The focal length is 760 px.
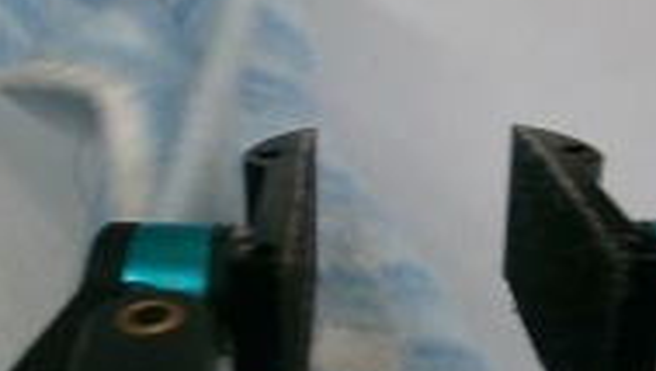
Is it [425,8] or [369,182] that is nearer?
[369,182]

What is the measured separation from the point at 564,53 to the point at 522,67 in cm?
1.2

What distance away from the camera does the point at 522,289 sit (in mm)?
108

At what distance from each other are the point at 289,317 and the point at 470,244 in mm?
105

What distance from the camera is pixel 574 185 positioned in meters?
0.088

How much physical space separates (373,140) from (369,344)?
67 millimetres

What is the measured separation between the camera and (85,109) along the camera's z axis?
20.5 cm

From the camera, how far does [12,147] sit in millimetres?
203

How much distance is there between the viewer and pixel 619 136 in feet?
0.605

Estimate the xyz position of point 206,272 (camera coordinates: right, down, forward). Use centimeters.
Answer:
(-1.2, 0.9, 7.6)

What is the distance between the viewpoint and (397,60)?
204mm

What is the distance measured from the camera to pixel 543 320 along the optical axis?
96 mm

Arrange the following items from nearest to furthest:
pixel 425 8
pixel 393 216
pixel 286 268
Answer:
pixel 286 268 → pixel 393 216 → pixel 425 8

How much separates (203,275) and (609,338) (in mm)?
42

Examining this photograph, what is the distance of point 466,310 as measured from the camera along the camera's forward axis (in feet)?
0.545

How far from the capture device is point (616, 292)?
7.6 cm

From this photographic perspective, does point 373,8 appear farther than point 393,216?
Yes

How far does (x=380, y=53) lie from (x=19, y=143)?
0.330ft

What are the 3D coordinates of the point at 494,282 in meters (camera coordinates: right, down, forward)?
(0.037, 0.022, 0.169)

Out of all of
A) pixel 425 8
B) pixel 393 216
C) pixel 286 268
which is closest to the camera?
pixel 286 268

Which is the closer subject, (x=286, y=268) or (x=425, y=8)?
(x=286, y=268)

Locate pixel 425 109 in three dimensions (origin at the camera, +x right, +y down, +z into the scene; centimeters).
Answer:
(2.5, -2.0, 19.5)

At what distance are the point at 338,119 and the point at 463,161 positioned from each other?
0.034m
